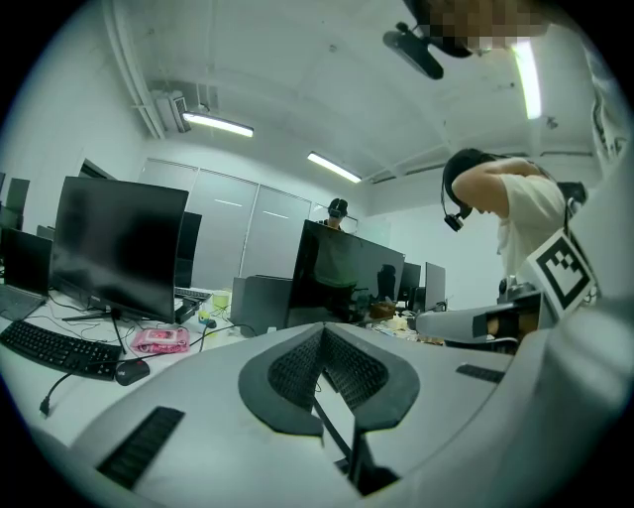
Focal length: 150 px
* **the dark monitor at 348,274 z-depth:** 0.5 meters
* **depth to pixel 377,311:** 0.7 meters
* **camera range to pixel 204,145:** 2.0 meters
